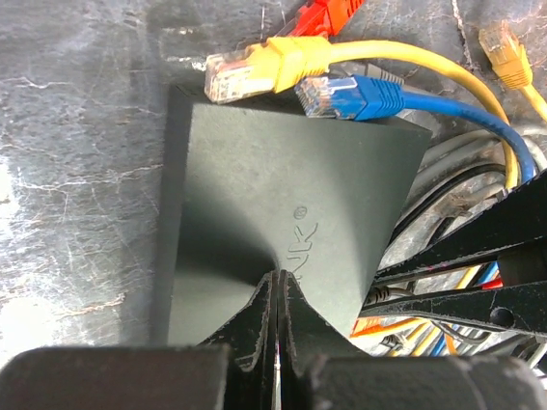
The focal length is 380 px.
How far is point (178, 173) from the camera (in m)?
0.117
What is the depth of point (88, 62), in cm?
10.8
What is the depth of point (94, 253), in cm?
14.1
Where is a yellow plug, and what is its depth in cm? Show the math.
Position in the image: (506, 55)
Edge pixels: (493, 27), (522, 86)
Span in pixels = √((522 - 493)² + (86 - 27)²) = 66 px
Real span ≈ 3.4 cm
Distance from the camera = focal length × real span / span in pixels = 380 × 3.4 / 66 = 19.6 cm
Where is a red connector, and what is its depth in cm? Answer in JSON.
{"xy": [325, 18], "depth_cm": 13.1}
